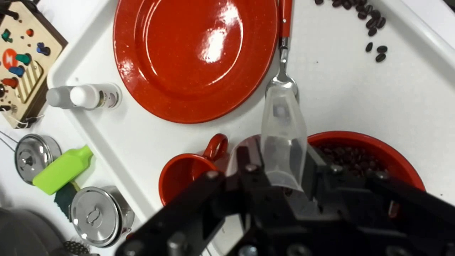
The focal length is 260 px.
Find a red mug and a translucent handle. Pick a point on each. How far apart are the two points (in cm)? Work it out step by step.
Red mug: pixel (187, 165), depth ≈ 36.1 cm
Translucent handle: pixel (283, 132), depth ≈ 16.0 cm
Difference in the image plane ≈ 10.3 cm
Depth difference = 36.1 - 16.0 = 20.1 cm
Straight-line distance = √(difference in the image plane² + depth difference²) = √(10.3² + 20.1²) = 22.6 cm
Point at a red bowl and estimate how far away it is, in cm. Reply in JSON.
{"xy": [399, 166], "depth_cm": 27.2}
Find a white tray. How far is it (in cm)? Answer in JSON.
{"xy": [386, 100], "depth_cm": 32.0}
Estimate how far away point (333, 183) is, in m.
0.111
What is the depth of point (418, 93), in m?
0.308
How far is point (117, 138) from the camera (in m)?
0.448
